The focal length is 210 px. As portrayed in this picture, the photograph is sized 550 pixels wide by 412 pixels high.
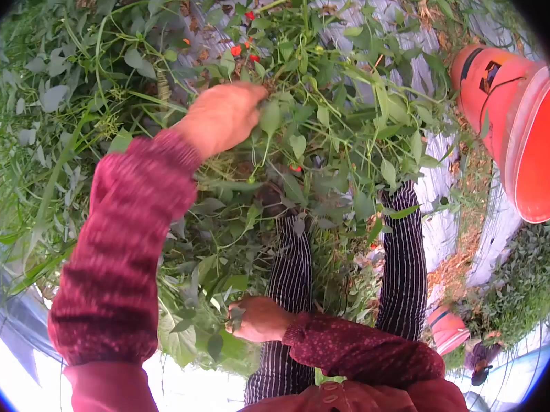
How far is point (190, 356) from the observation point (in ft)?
1.288

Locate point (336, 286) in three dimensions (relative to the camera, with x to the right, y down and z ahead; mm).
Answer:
(165, 213, 518)

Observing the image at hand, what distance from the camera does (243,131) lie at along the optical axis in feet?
0.730

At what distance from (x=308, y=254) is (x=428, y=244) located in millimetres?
500

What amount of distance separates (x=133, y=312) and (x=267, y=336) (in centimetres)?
20.6

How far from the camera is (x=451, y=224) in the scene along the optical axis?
608 mm

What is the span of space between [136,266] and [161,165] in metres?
0.087

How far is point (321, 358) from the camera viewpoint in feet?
0.732

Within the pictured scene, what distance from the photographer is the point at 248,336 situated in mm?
293

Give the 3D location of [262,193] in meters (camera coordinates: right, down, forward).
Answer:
(-0.038, -0.038, 0.643)

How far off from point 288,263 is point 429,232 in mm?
525

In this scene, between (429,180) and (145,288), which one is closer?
(145,288)

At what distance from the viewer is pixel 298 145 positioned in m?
0.342

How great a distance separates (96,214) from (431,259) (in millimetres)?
1023

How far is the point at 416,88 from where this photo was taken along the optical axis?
0.337m

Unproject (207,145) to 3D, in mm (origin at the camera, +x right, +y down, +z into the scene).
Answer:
(-65, -60, 194)

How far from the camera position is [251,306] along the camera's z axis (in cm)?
30.8

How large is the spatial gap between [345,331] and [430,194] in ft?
1.706

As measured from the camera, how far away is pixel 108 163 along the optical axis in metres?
0.137
